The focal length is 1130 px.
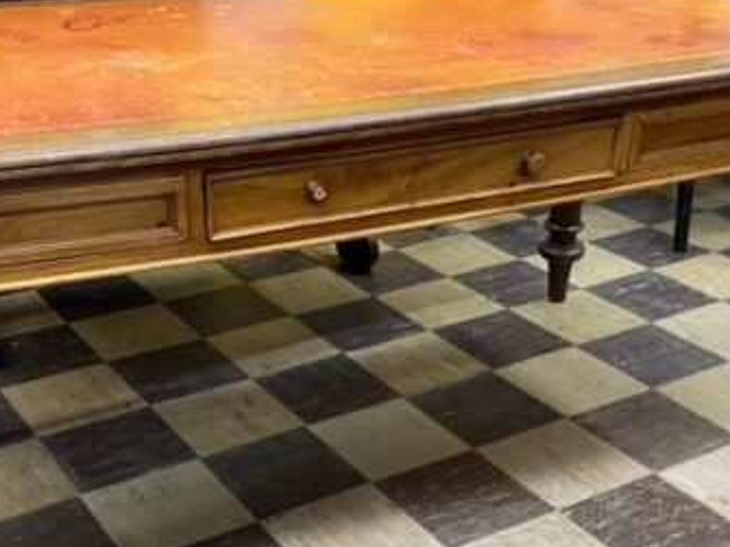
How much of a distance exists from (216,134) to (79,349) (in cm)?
133

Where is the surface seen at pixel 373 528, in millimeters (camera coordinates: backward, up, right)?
(-1883, -430, 15)

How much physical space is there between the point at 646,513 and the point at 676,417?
0.35 metres

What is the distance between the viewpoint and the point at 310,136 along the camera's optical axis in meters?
1.33

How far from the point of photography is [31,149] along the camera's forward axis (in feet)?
3.96

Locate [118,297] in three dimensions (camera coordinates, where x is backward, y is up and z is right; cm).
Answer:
(-276, -6, -60)

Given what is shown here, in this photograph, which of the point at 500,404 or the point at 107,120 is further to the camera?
the point at 500,404

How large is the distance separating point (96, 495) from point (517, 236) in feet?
5.15

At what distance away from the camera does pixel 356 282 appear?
2.85 meters

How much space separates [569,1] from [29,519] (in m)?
1.30

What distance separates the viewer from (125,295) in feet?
9.10

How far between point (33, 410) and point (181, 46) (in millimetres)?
925

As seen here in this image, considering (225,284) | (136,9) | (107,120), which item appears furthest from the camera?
(225,284)

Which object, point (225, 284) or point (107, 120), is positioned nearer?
point (107, 120)

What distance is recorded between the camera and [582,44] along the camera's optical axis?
1742 millimetres

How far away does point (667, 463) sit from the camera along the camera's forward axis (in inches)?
82.5

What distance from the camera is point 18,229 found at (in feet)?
4.10

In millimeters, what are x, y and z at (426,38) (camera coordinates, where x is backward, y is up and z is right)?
(-1746, 350, 90)

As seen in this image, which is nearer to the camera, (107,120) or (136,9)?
(107,120)

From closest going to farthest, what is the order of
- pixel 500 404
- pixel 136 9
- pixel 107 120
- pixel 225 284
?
1. pixel 107 120
2. pixel 136 9
3. pixel 500 404
4. pixel 225 284

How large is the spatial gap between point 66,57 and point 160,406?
0.89m

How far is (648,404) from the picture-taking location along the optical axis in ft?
7.55

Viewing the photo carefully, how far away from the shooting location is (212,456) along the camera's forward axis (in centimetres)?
208
